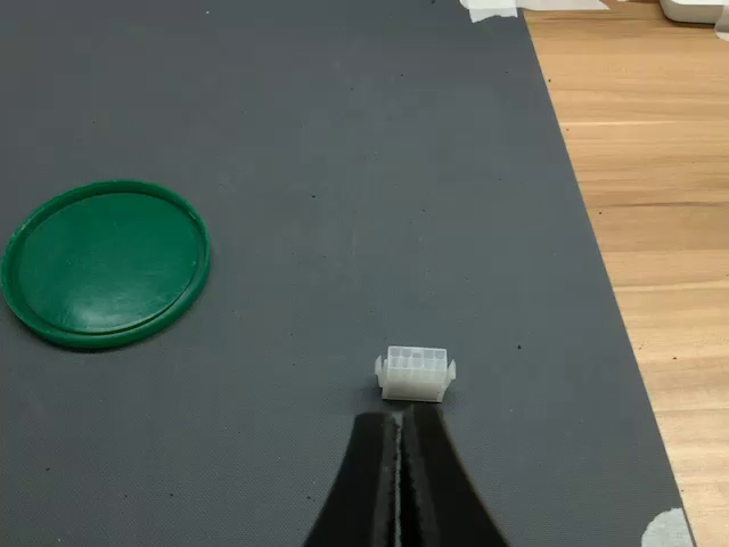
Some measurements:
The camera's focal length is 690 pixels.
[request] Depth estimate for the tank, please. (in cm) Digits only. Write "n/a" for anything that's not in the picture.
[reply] n/a
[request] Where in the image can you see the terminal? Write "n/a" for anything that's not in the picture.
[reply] [416, 372]
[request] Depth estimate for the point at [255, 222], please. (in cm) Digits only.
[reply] 32.3
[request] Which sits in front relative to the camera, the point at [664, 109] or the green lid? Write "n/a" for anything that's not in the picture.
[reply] green lid
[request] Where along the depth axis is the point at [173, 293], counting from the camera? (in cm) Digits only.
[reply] 29.5
